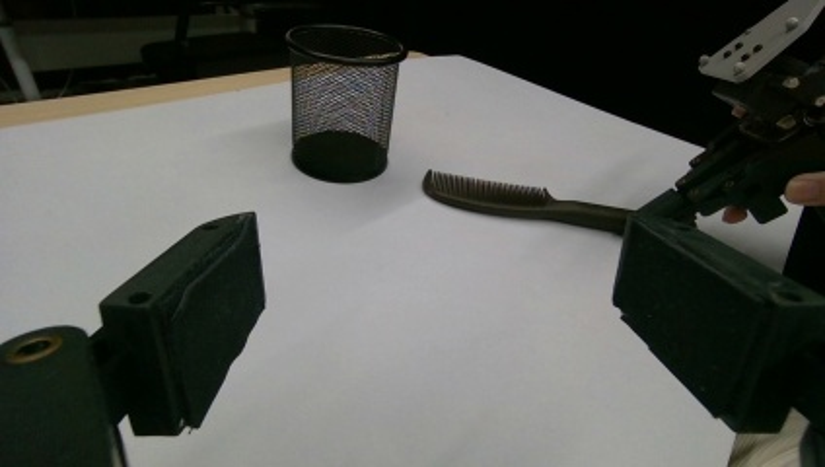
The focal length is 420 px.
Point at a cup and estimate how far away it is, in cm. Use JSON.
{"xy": [327, 90], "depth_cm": 29.7}
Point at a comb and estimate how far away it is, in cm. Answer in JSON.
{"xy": [497, 199], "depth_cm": 34.5}
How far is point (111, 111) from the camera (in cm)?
38.1
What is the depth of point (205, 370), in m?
0.07
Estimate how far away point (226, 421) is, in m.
0.18
